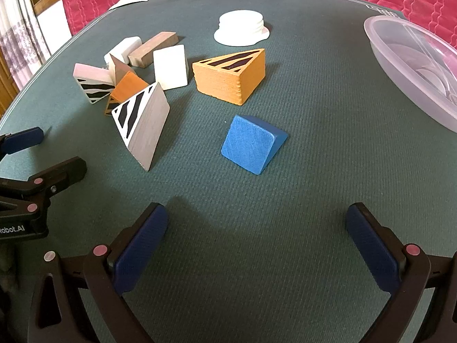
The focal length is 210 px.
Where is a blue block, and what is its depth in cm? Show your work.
Location: (252, 142)
Opposite edges: (228, 131), (273, 155)
Apparent span = √((273 - 228)² + (155 - 131)²) = 51 px
Physical span ≈ 3.1 cm
Depth = focal length · physical span / apparent span = 210 · 3.1 / 51 = 12.8 cm
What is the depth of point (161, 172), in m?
0.127
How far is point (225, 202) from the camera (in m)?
0.117
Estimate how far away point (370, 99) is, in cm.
17.0
